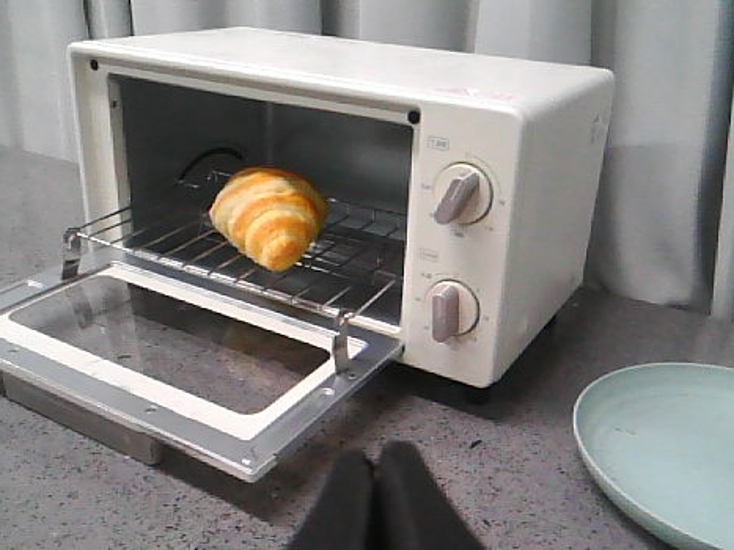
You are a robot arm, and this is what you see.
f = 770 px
(1) From the camera, how far is the cream-white toaster oven at pixel 506,201? Answer in a sentence.
Solution: It's about 45 cm away.
(2) Compare the spot at pixel 230,253 with the pale green plate at pixel 730,470: which one is closer to the camera? Answer in a sentence.
Solution: The pale green plate at pixel 730,470 is closer.
(3) Tell me which of the spot at pixel 610,260 and the spot at pixel 525,437 sits nearer to the lens. Answer in a sentence.
Solution: The spot at pixel 525,437 is nearer the lens.
(4) am i right that the spot at pixel 549,324 is further from camera than the spot at pixel 433,396
Yes or no?
Solution: yes
(5) Depth reading at the spot at pixel 110,531? Answer in a sentence.
Solution: The camera is 40 cm from the spot at pixel 110,531.
